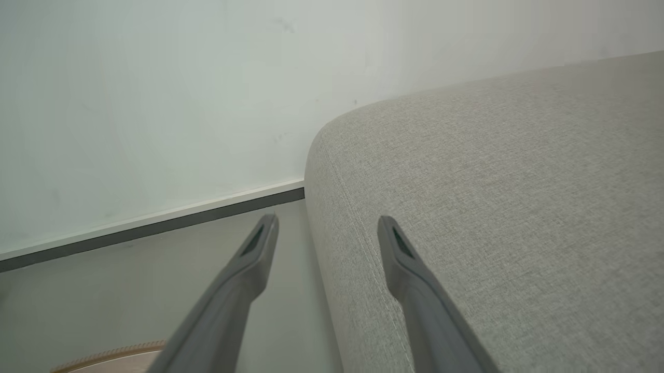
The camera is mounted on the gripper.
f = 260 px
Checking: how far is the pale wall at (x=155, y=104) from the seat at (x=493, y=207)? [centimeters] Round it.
61 centimeters
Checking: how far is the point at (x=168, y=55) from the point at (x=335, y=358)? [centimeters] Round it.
62 centimeters
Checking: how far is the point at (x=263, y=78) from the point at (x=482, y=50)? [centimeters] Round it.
51 centimeters
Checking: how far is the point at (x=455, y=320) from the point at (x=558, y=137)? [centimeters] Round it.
24 centimeters
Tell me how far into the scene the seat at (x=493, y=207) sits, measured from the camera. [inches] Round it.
7 inches
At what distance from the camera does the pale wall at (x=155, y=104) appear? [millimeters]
509 millimeters
